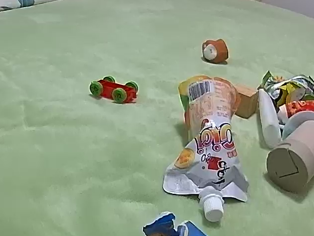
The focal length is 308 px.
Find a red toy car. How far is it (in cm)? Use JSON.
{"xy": [114, 89], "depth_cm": 40.7}
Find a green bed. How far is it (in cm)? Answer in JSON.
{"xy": [42, 121], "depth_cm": 37.1}
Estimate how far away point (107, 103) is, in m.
0.402
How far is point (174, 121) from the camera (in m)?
0.364
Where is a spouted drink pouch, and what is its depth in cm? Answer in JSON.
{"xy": [208, 140], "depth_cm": 26.3}
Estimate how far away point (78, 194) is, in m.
0.270
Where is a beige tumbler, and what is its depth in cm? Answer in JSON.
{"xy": [299, 155], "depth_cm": 24.6}
